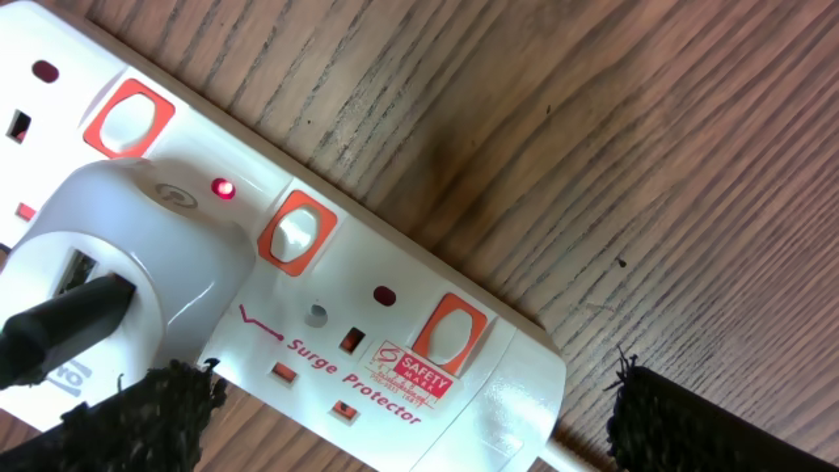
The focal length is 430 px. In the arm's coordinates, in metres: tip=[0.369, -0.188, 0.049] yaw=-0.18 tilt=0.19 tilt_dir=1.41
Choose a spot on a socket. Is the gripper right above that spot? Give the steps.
Socket: pixel (313, 374)
Going straight down, the gripper lands at: (416, 325)
Error right in the picture ~ -0.031 m
Error up in the picture ~ -0.017 m
Picture right, in the arm's axes = (cos(yaw), sin(yaw)) = (cos(-0.18), sin(-0.18)) = (0.984, -0.179)
Picture up, in the arm's axes = (-sin(yaw), cos(yaw)) = (0.179, 0.984)
Move = error right * picture right + error up * picture up = -0.031 * (0.984, -0.179) + (-0.017) * (0.179, 0.984) = (-0.034, -0.011) m
Goal = tip + move = (0.369, -0.188) + (-0.034, -0.011) = (0.335, -0.199) m
Length of the move = sqrt((-0.034)**2 + (-0.011)**2) = 0.036 m
Lined up (within 0.02 m)? 0.036 >= 0.02, so no
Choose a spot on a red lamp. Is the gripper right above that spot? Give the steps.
Red lamp: pixel (223, 190)
Going straight down, the gripper lands at: (416, 325)
Error right in the picture ~ -0.054 m
Error up in the picture ~ 0.039 m
Picture right, in the arm's axes = (cos(yaw), sin(yaw)) = (cos(-0.18), sin(-0.18)) = (0.984, -0.179)
Picture up, in the arm's axes = (-sin(yaw), cos(yaw)) = (0.179, 0.984)
Move = error right * picture right + error up * picture up = -0.054 * (0.984, -0.179) + 0.039 * (0.179, 0.984) = (-0.046, 0.048) m
Goal = tip + move = (0.369, -0.188) + (-0.046, 0.048) = (0.323, -0.140) m
Length of the move = sqrt((-0.046)**2 + 0.048**2) = 0.066 m
Lined up (within 0.02 m)? 0.066 >= 0.02, so no
